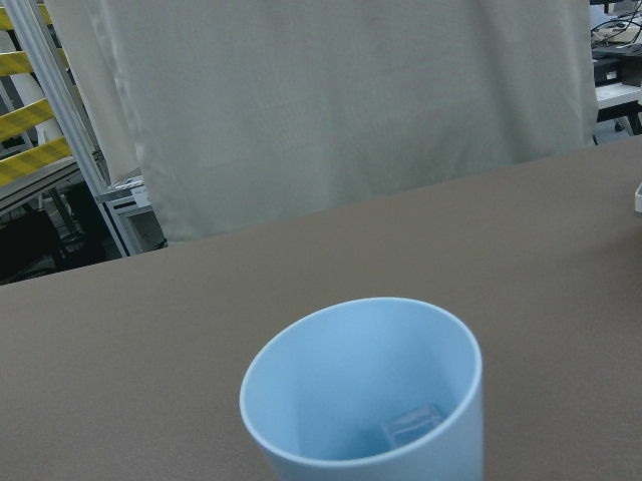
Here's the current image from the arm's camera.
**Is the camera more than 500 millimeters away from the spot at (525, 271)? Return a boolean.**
False

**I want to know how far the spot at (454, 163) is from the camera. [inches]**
43.1 inches from the camera.

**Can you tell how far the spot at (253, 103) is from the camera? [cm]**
105.9 centimeters, roughly.

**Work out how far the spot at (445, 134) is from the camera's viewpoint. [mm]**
1070 millimeters or so.

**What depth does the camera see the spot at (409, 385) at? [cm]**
Maybe 18.4 centimeters.

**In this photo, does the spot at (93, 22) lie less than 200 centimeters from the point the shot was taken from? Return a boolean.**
True

